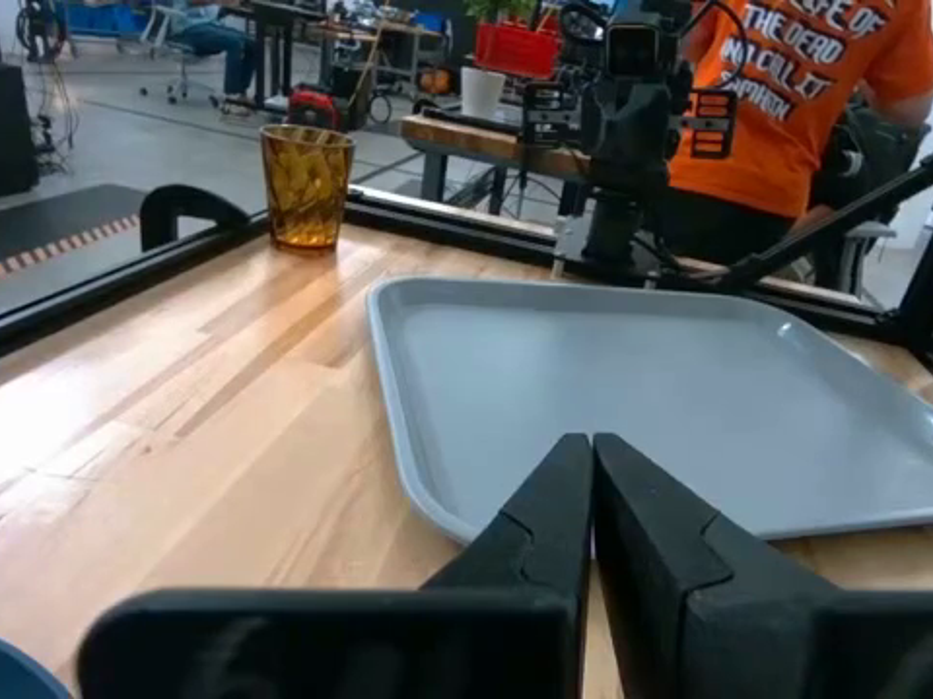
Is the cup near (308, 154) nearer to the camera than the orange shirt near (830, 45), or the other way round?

The cup

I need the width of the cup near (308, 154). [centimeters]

7.7cm

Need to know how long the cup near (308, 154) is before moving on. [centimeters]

12.7cm

